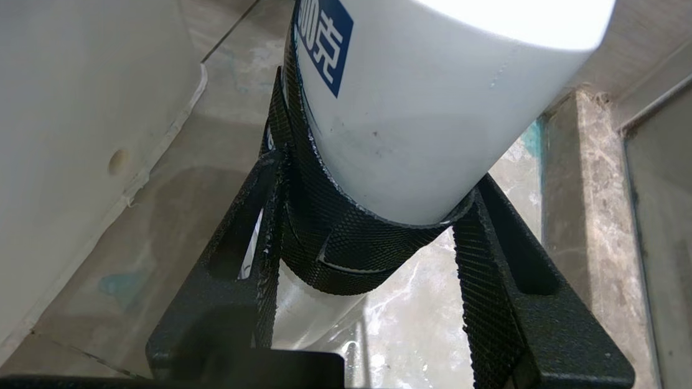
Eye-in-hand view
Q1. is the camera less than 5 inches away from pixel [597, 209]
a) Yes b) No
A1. b

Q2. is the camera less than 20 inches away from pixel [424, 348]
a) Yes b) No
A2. a

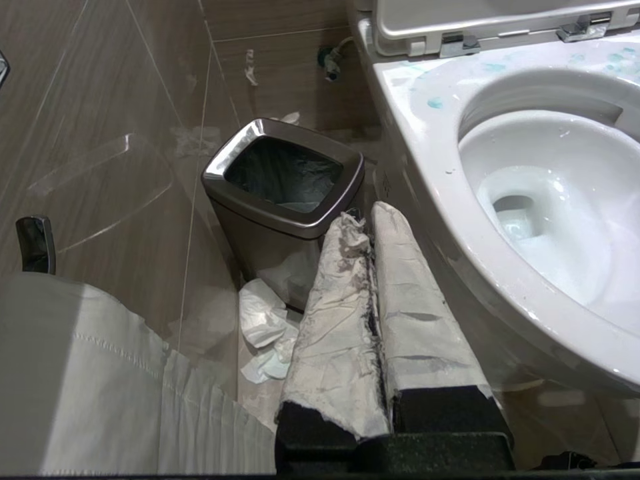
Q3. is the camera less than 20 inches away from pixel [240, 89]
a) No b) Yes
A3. a

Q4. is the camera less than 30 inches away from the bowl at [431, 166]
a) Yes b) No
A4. a

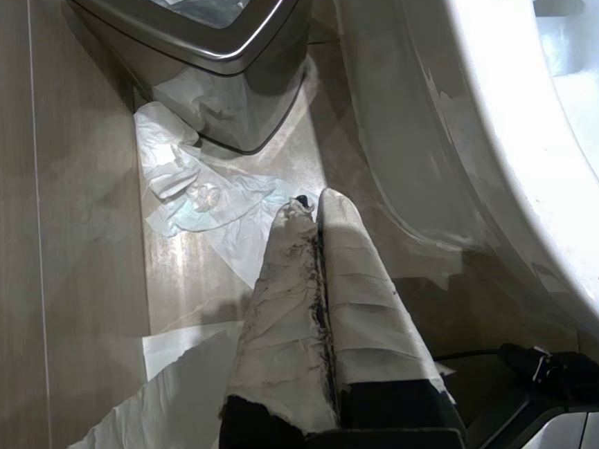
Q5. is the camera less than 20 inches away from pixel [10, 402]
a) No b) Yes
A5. b

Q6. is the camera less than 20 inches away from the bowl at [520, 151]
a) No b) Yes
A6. b

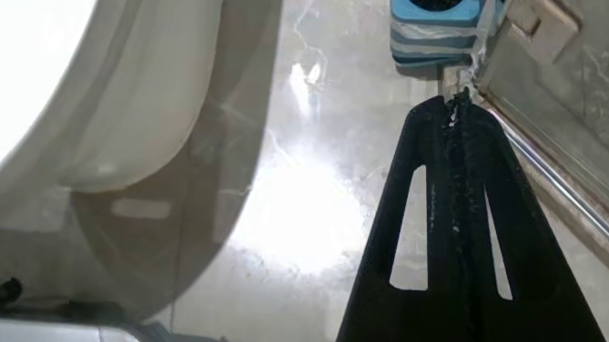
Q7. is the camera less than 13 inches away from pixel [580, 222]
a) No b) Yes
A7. a

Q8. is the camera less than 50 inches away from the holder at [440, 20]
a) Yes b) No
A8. a

